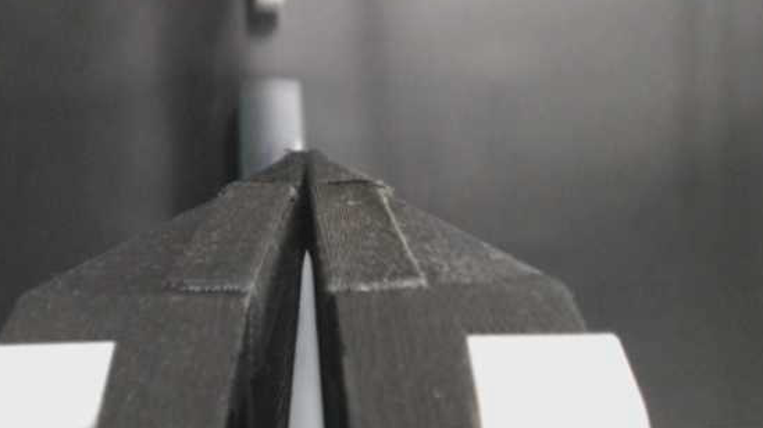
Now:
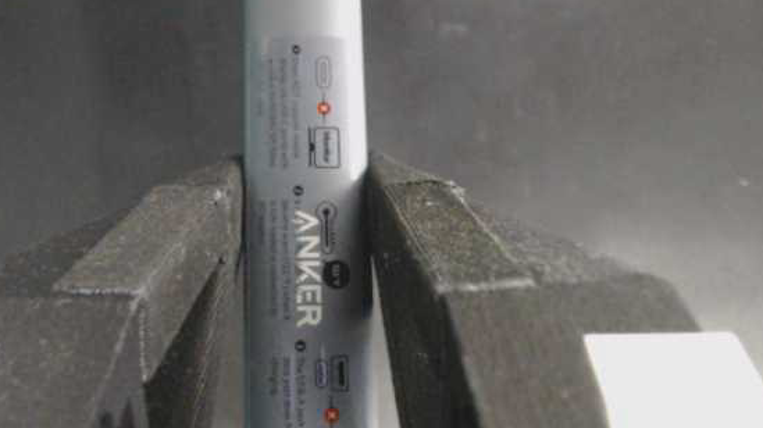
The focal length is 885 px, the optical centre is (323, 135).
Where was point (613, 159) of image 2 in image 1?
[514, 165]
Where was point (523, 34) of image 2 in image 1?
[446, 69]
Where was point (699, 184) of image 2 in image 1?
[581, 190]
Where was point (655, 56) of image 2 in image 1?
[544, 94]
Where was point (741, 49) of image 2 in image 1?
[608, 95]
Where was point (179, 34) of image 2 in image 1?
[189, 39]
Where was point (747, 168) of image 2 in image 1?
[617, 182]
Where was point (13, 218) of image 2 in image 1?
[35, 157]
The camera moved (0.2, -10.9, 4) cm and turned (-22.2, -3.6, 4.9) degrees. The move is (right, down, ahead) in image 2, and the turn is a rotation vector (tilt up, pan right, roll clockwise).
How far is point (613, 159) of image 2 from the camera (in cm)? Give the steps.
Same point in image 1: (514, 165)
Lens distortion: small
Without the rotation = (514, 165) rotated by (22.2, 3.6, -4.9) degrees = (576, -215)
Disparity in y = -215 − 159 = -374 px
Pixels from centre = -215 − 135 = -350 px
Depth = (focal length × move down − pixels from centre × move ahead) ÷ disparity = (885 × (-10.9) − (-350) × 4) ÷ (-374) = (-9646.5 − (-1400)) ÷ (-374) = -8246.5 ÷ (-374) = 22.0 cm
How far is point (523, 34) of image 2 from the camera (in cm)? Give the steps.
Same point in image 1: (446, 69)
Lens distortion: small
Without the rotation = (446, 69) rotated by (22.2, 3.6, -4.9) degrees = (499, -323)
Disparity in y = -323 − 34 = -357 px
Pixels from centre = -323 − 135 = -458 px
Depth = (focal length × move down − pixels from centre × move ahead) ÷ disparity = (885 × (-10.9) − (-458) × 4) ÷ (-357) = (-9646.5 − (-1832)) ÷ (-357) = -7814.5 ÷ (-357) = 21.9 cm
